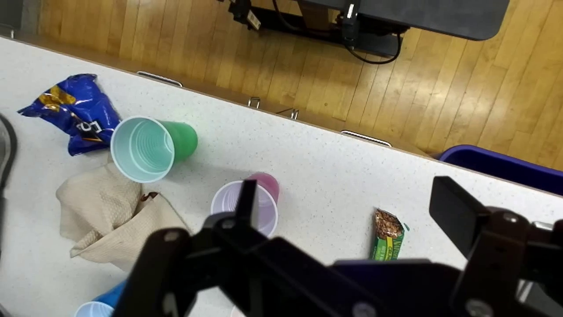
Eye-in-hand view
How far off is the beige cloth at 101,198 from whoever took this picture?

Approximately 0.517 m.

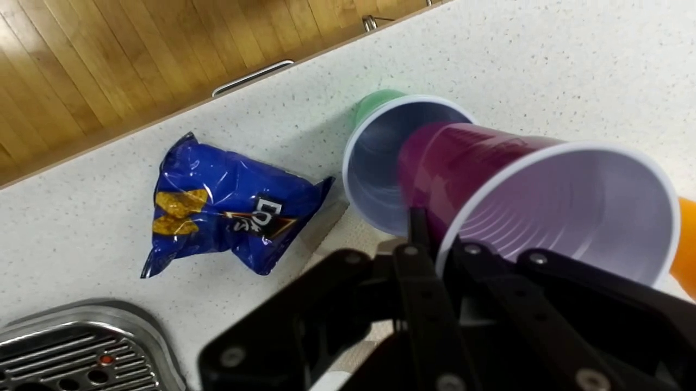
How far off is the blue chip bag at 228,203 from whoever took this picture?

Approximately 0.325 m.

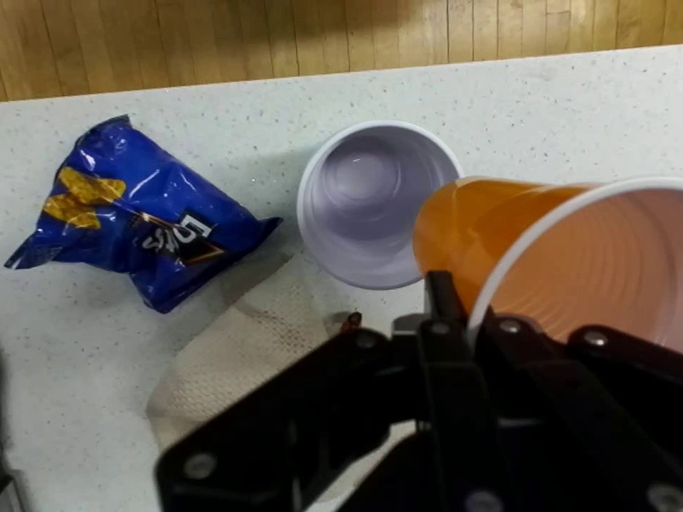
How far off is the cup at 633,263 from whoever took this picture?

Approximately 0.191 m.

